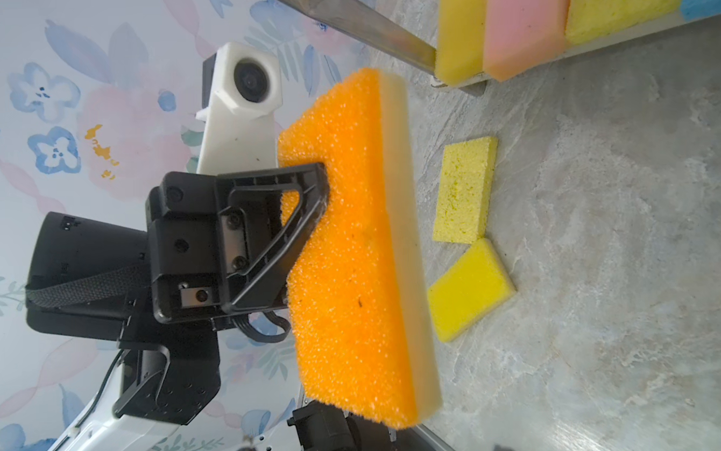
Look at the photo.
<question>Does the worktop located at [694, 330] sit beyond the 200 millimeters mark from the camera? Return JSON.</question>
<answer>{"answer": true}</answer>
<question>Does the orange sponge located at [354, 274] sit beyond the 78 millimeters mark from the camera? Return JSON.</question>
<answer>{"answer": true}</answer>
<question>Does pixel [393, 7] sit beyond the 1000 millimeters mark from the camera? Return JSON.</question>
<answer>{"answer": false}</answer>
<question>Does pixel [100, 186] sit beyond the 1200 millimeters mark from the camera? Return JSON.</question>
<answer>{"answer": false}</answer>
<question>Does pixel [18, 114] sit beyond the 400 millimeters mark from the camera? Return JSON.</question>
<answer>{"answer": true}</answer>
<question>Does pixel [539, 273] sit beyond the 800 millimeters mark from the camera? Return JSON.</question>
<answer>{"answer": false}</answer>
